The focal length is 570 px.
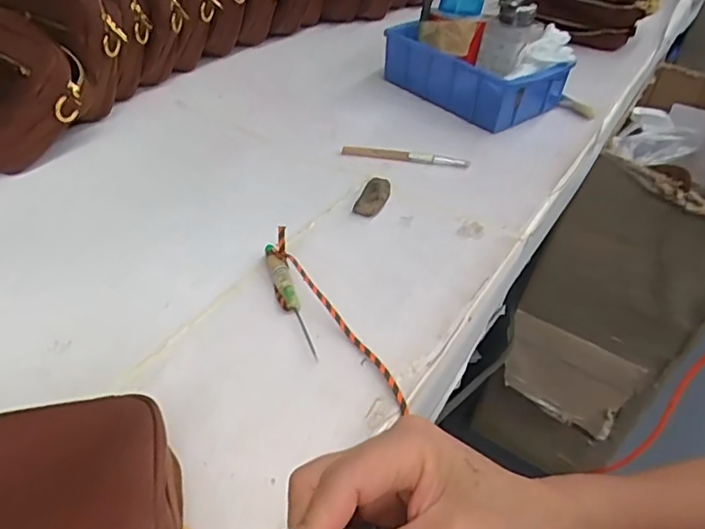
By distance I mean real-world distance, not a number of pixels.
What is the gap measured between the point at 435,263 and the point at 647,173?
0.421 m

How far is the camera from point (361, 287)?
0.438m

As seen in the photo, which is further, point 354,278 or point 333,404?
point 354,278

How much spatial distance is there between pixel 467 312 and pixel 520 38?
39.8 centimetres

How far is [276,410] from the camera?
346 mm

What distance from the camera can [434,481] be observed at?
9.08 inches

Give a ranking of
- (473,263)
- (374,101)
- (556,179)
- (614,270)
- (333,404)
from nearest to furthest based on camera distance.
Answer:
(333,404)
(473,263)
(556,179)
(374,101)
(614,270)

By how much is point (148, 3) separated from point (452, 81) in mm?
354

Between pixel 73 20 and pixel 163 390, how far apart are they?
402 mm

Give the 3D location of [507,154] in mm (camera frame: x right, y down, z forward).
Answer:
(167, -119, 615)

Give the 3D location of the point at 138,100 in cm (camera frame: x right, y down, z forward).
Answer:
(-24.7, -18.9, 65.4)

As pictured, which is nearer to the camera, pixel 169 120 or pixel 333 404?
pixel 333 404

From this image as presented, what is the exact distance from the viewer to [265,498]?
1.007ft

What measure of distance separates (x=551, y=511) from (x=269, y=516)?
14.4cm

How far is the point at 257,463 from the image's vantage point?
1.048ft

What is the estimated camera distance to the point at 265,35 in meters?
0.824

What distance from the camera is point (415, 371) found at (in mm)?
373

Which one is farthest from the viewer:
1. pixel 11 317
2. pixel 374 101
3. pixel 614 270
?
pixel 614 270

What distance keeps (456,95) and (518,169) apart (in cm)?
13.6

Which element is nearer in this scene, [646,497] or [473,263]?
[646,497]

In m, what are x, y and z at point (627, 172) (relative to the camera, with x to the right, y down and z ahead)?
(0.359, -0.121, 0.747)

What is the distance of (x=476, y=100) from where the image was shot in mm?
651

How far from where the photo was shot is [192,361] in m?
0.370
